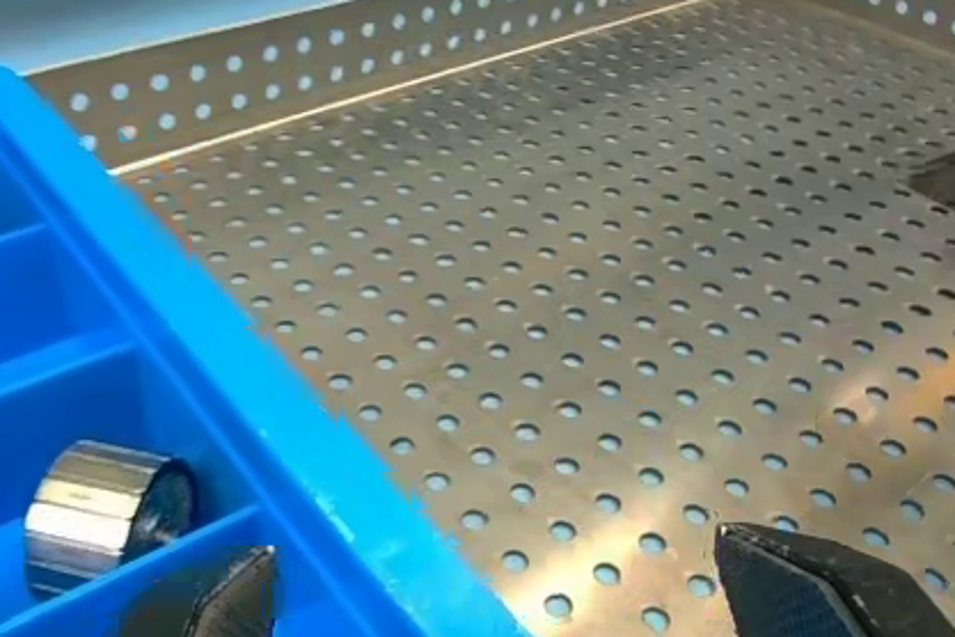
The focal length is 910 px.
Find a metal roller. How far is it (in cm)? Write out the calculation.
Position in the image: (108, 502)
Opposite edges: (25, 541), (181, 463)
Size in the image = √((181 - 25)² + (541 - 463)²) = 174 px
Actual size ≈ 3.2 cm
Distance = focal length × actual size / size in the image = 910 × 3.2 / 174 = 16.7 cm
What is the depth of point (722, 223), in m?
0.34
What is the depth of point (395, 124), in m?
0.39
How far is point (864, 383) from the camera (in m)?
0.28
